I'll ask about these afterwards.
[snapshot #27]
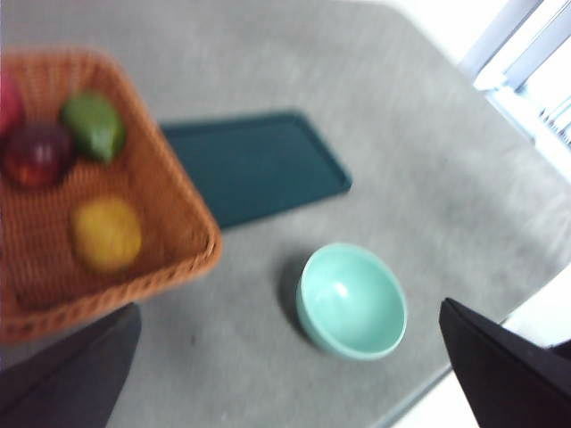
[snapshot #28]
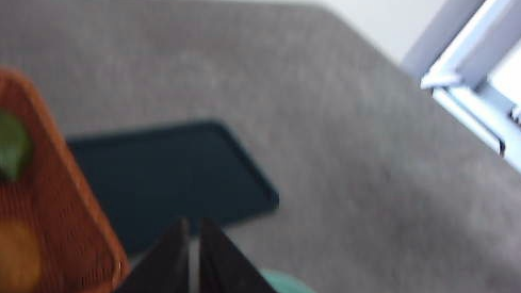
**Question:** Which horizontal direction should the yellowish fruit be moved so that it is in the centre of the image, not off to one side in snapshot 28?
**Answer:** Right.

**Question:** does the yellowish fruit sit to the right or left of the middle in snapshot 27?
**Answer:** Left.

